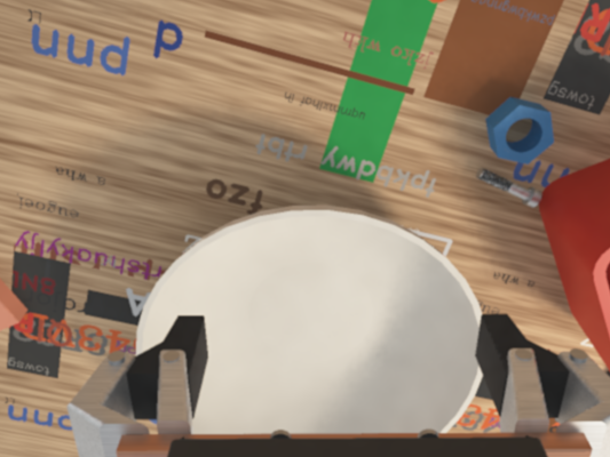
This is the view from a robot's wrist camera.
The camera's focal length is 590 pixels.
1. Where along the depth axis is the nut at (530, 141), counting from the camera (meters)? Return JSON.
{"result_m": 0.276}
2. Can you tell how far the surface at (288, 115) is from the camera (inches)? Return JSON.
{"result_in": 10.9}
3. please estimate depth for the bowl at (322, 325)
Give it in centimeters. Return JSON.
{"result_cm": 33.1}
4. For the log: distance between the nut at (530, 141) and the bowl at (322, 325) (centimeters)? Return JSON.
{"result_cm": 14.5}
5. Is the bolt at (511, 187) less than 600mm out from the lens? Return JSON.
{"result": true}
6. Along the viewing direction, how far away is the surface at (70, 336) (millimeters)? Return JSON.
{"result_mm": 339}
